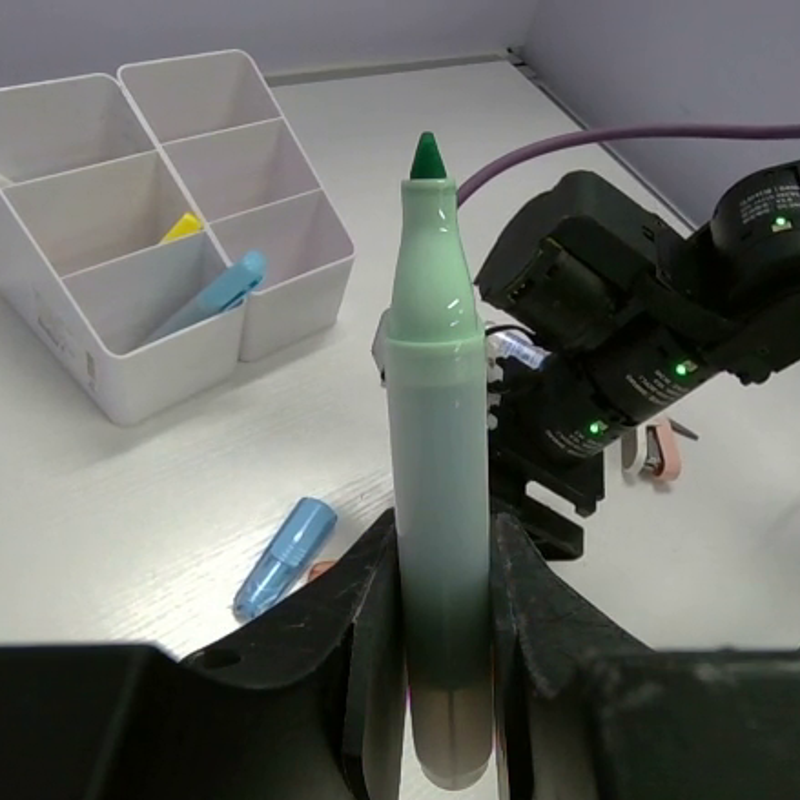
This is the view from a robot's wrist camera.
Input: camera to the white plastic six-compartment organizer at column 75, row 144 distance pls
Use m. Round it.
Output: 0.44 metres
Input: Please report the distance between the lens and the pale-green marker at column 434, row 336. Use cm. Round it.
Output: 9 centimetres
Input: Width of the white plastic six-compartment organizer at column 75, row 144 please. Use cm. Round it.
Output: 21 centimetres
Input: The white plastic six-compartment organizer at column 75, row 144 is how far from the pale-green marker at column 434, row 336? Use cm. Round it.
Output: 46 centimetres
